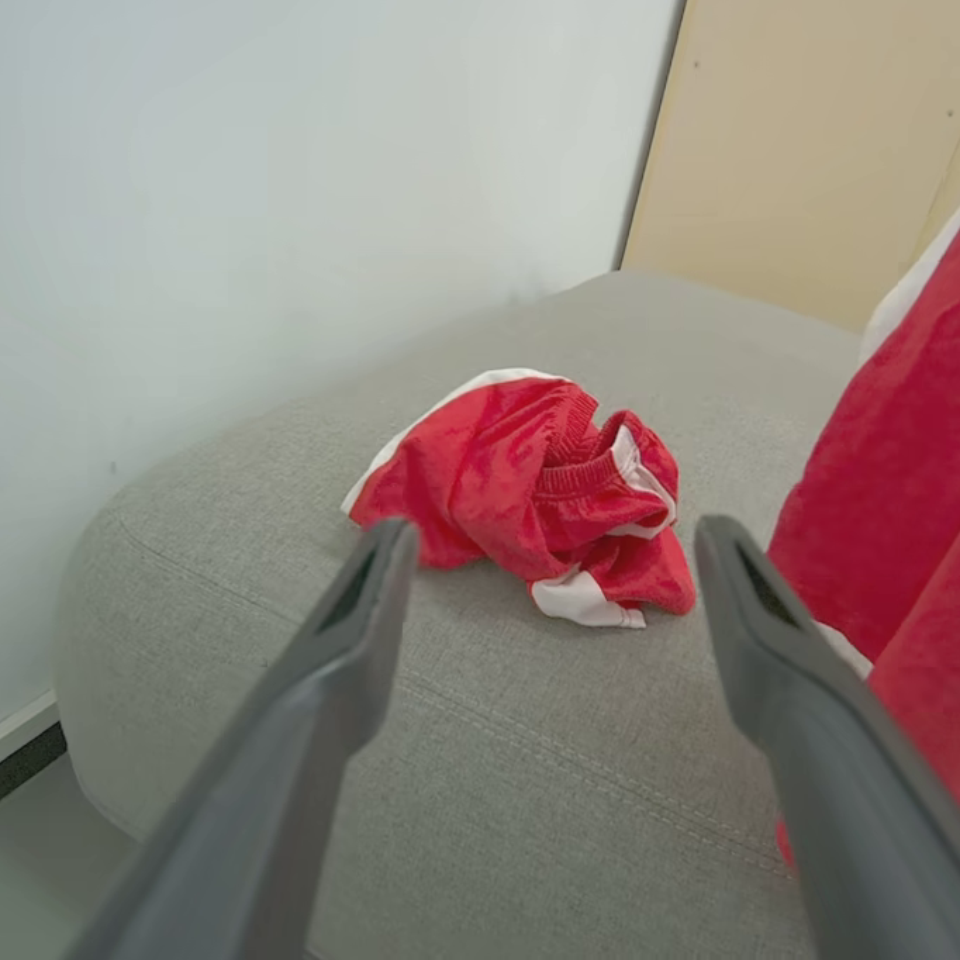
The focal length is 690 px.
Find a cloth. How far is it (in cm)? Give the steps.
Pixel: (534, 490)
Opposite edges: (511, 571), (583, 391)
Apparent size = sqrt((583 - 511)^2 + (571 - 391)^2) = 194 px
Real size: about 10.8 cm
Distance from the camera = focal length * real size / apparent size = 690 * 10.8 / 194 = 38.4 cm
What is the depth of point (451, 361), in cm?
61.4
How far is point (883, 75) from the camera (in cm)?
119.7
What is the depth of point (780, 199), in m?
1.338
